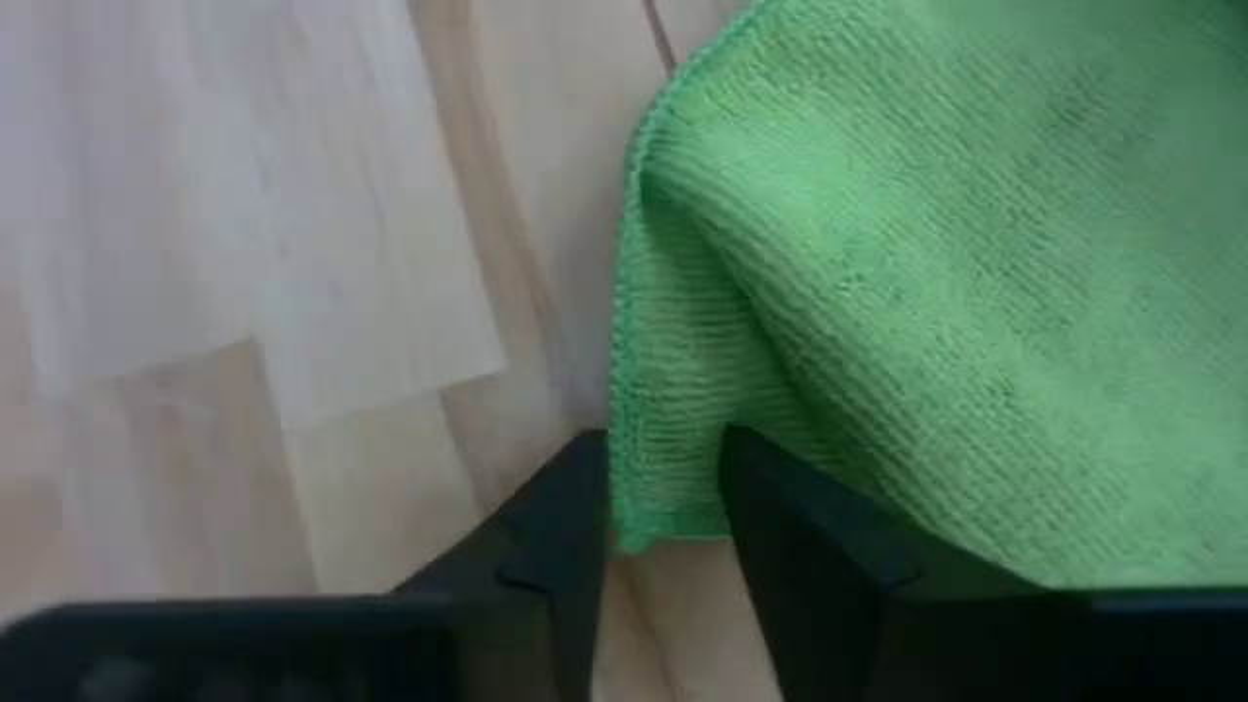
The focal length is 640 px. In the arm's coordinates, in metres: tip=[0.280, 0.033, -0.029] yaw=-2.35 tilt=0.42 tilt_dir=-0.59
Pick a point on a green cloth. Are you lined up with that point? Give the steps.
Green cloth: pixel (933, 283)
Where the gripper would land: (683, 457)
Offset right in the image ≈ 0.039 m
Offset up in the image ≈ 0.029 m
Image right, in the arm's axes = (cos(yaw), sin(yaw)) = (cos(-2.35), sin(-2.35)) = (-0.703, -0.711)
Image up, in the arm's axes = (-sin(yaw), cos(yaw)) = (0.711, -0.703)
Move = offset right × image right + offset up × image up = 0.039 × (-0.703, -0.711) + 0.029 × (0.711, -0.703) = (-0.007, -0.048) m
Goal = tip + move = (0.280, 0.033) + (-0.007, -0.048) = (0.273, -0.015) m
Distance to move = √((-0.007)² + (-0.048)²) = 0.049 m
Lined up (within 0.02 m)? 0.049 ≥ 0.02, so no
